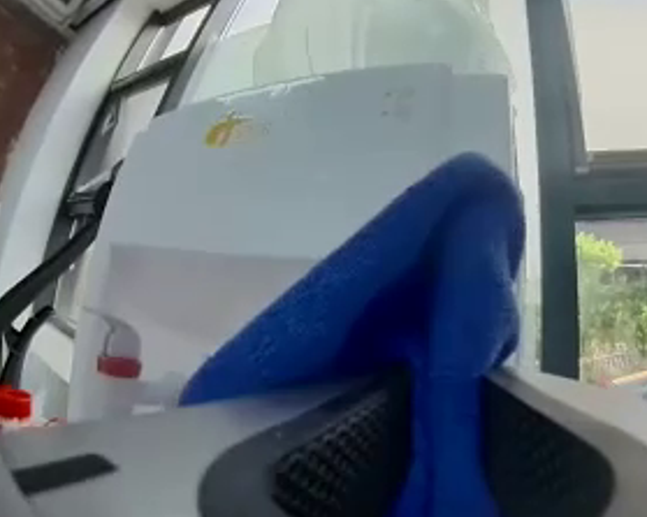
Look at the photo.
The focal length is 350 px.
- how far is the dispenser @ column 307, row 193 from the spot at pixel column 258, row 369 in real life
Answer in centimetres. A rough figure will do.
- 9 centimetres.
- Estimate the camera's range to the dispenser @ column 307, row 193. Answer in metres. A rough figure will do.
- 0.17 metres.
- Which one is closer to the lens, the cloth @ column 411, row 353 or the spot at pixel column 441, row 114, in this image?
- The cloth @ column 411, row 353.
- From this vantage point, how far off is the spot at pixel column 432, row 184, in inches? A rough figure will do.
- 4 inches.
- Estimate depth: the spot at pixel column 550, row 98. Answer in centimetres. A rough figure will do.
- 68 centimetres.
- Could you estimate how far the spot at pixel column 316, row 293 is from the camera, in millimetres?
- 98 millimetres.
